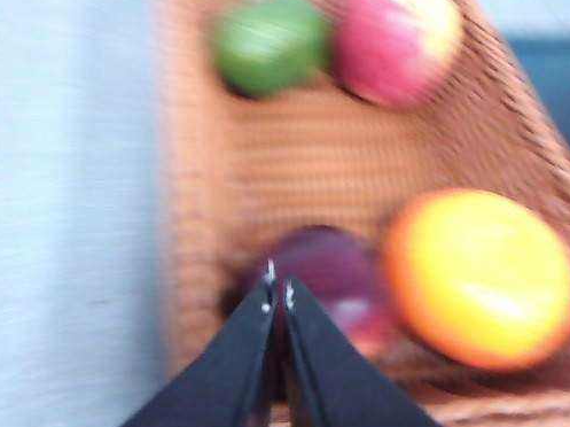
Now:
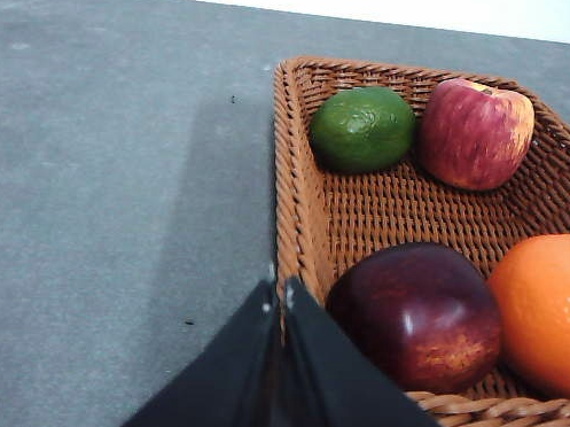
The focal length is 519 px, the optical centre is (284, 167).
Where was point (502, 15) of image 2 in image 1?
out of view
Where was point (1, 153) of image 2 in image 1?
out of view
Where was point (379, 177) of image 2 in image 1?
[292, 96]
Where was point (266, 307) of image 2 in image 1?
on the gripper
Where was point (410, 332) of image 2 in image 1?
hidden
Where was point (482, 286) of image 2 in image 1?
[369, 281]
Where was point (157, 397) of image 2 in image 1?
on the gripper
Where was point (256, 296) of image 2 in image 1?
on the gripper
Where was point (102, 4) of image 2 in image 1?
out of view
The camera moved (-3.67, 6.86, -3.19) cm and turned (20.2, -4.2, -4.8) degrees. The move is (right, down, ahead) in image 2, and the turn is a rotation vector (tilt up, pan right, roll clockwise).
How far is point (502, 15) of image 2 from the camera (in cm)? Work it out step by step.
Match in image 1: out of view, so can't triangulate
Estimated depth ≈ 72.2 cm
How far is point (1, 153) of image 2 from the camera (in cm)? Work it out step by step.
Match in image 1: out of view, so can't triangulate
Estimated depth ≈ 35.5 cm
